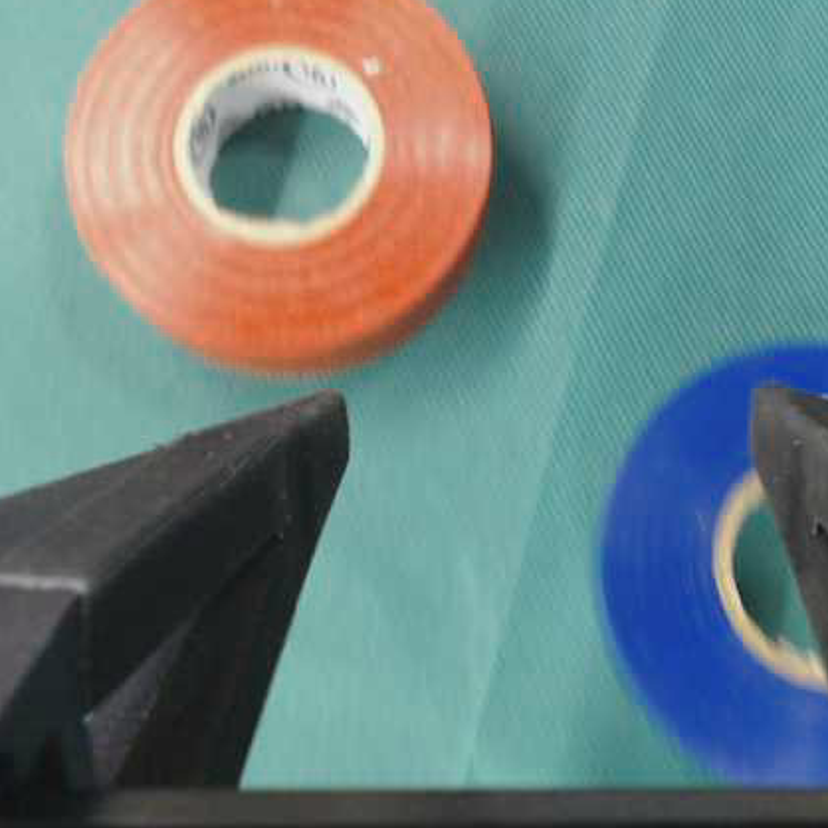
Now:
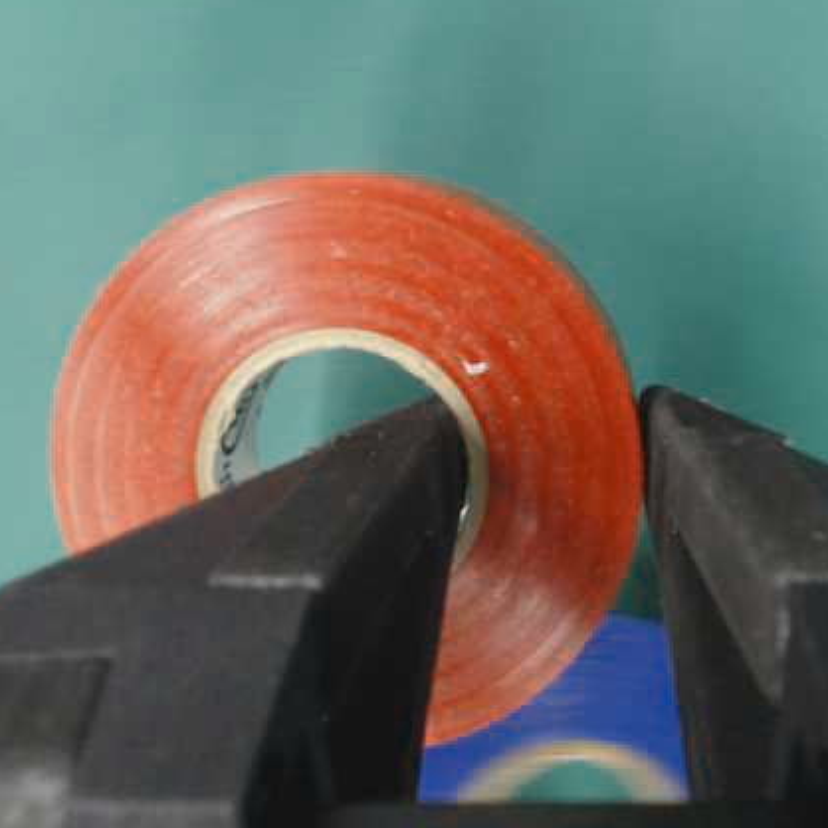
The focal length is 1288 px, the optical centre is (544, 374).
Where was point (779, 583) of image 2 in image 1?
on the gripper
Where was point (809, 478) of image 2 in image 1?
on the gripper
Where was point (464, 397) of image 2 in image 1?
moved
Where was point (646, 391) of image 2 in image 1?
on the gripper
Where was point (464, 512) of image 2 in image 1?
moved
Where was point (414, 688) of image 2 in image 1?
on the gripper
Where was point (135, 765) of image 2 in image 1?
on the gripper
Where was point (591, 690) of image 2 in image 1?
out of view
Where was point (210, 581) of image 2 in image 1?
on the gripper
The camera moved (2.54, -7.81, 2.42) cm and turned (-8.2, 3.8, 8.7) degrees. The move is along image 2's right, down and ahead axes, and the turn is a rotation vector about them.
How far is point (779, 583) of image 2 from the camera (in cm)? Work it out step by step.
In image 1: it moves with the camera, so can't triangulate
Depth by eye ≈ 9.0 cm
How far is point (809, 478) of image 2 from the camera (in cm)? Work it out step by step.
In image 1: it moves with the camera, so can't triangulate
Depth by eye ≈ 11.2 cm
